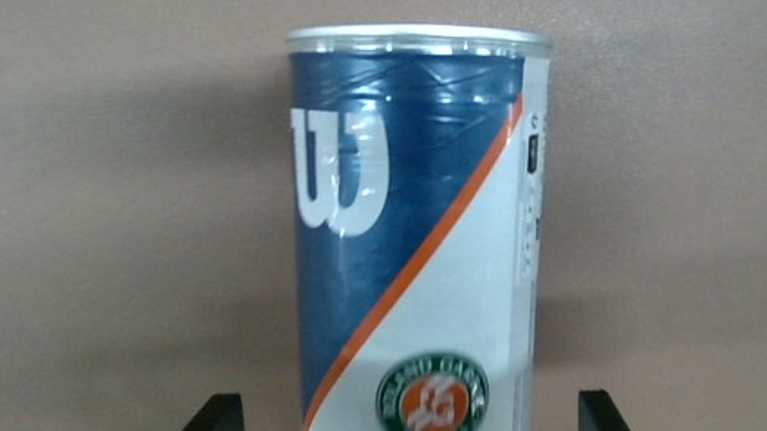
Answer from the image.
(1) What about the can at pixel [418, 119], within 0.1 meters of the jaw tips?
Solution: Yes
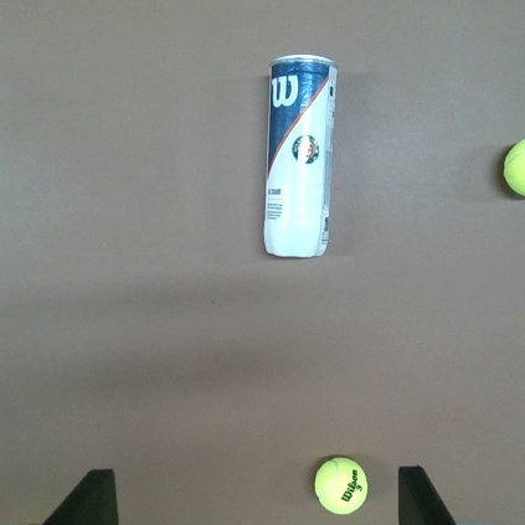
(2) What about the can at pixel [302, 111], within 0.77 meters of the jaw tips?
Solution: Yes
